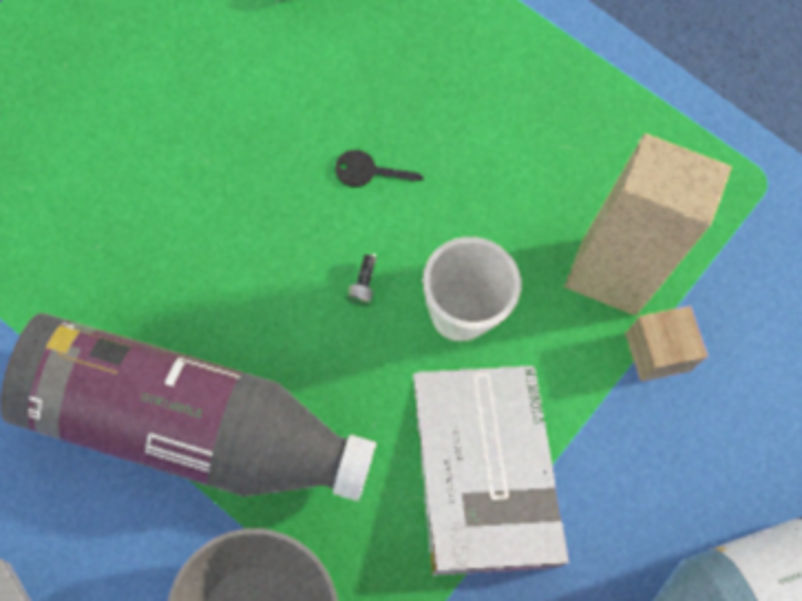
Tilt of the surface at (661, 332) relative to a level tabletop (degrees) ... 0
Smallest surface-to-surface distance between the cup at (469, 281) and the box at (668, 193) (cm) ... 4
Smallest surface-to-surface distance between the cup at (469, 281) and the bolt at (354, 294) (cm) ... 3
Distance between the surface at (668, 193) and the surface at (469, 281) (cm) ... 13
